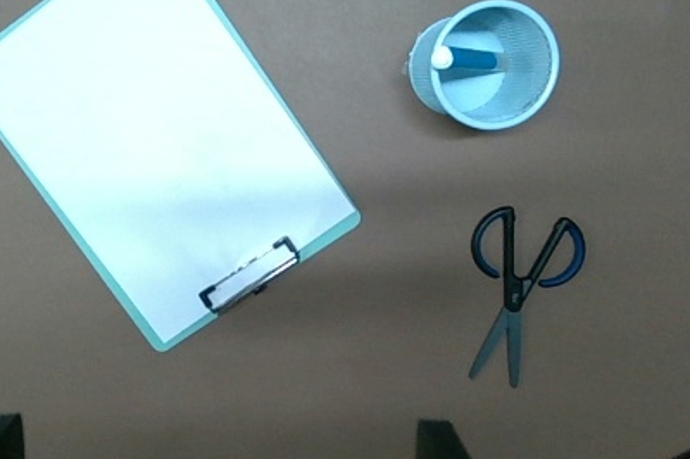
From the lens, the blue marker at 466,57 is about 476 millimeters away.
The left/right gap between the gripper fingers and the blue marker at 466,57 measures 154 millimeters to the right.
To bring the jaws onto the blue marker at 466,57 vertically in the wrist view, the gripper should travel 119 millimeters up.
